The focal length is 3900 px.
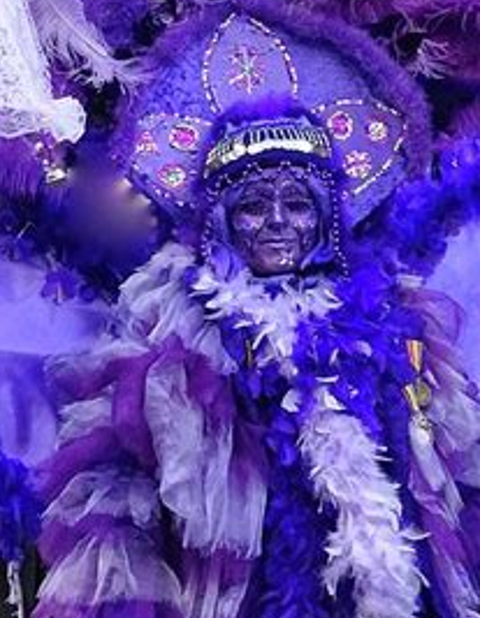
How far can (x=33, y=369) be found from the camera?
7164 mm

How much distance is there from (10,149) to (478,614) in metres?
1.18

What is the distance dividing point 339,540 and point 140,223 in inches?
34.9

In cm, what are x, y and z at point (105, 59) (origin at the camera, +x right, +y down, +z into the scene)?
(-24, -44, 685)

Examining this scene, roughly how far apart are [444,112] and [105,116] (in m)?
0.71

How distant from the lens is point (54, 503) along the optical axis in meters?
6.33

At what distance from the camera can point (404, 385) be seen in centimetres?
647

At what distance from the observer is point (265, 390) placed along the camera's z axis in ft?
20.8

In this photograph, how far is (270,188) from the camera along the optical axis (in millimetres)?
6422

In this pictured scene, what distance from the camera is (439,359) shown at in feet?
21.6

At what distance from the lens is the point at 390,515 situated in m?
6.21

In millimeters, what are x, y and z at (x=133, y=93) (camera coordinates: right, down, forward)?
(-188, -379, 6860)

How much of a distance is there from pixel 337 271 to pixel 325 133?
0.26 m

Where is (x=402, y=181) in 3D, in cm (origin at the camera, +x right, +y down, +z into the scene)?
(28, -22, 684)

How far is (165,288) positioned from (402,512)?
54cm

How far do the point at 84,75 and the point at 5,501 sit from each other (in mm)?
771

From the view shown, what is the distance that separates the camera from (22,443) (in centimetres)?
705

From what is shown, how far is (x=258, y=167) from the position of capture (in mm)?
6448
